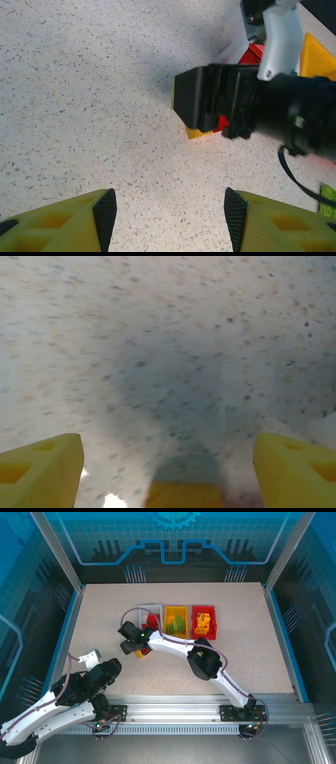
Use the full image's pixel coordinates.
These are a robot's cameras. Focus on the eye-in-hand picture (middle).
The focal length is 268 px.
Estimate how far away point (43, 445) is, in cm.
8.0
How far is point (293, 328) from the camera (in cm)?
12.9
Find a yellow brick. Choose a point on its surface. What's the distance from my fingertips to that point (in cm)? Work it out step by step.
Where the fingertips would meet: at (167, 446), depth ≈ 9.3 cm
Yellow brick: at (183, 495), depth ≈ 11.9 cm
Forward = object depth - fingertip depth = 11.9 - 9.3 = 2.6 cm
Right of the fingertips ≈ 0.8 cm
Down from the fingertips ≈ 3.2 cm
Total distance = √(forward² + right² + down²) = √(2.6² + 0.8² + 3.2²) = 4.2 cm
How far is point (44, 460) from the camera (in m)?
0.07
